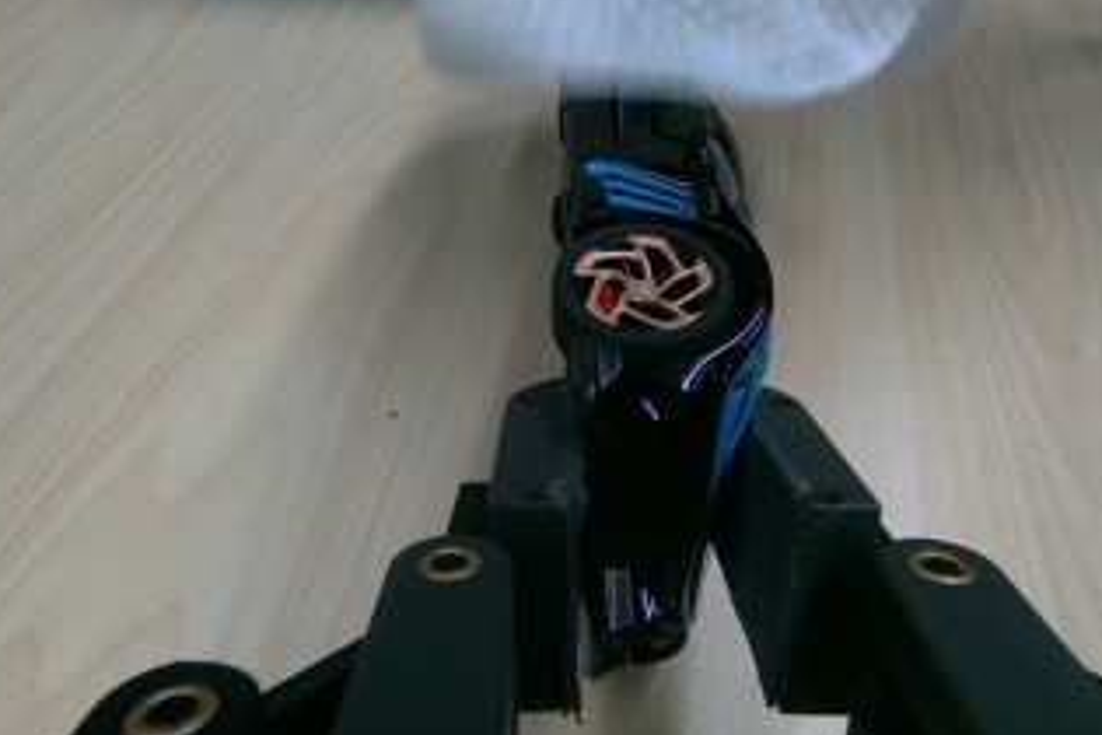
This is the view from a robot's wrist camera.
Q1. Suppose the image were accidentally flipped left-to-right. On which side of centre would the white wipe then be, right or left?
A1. Left.

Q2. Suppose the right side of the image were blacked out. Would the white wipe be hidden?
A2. Yes.

